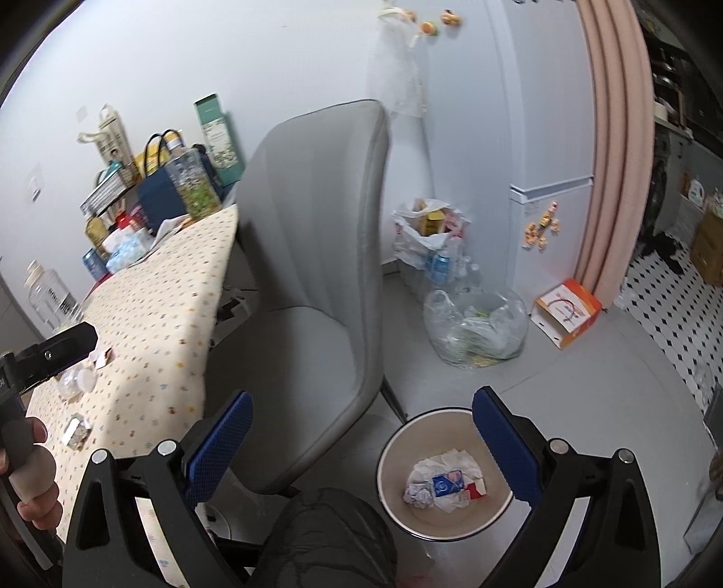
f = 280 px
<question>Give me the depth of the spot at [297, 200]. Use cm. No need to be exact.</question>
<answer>55</answer>
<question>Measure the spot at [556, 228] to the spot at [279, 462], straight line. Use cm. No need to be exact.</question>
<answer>104</answer>
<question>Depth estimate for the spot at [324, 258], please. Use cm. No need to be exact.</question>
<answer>57</answer>
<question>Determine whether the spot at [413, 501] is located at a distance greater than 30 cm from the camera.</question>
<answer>yes</answer>
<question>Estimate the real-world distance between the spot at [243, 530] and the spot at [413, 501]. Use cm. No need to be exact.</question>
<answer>61</answer>
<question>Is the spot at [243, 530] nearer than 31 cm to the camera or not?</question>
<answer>no</answer>
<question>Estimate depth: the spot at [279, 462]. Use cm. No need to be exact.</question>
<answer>44</answer>
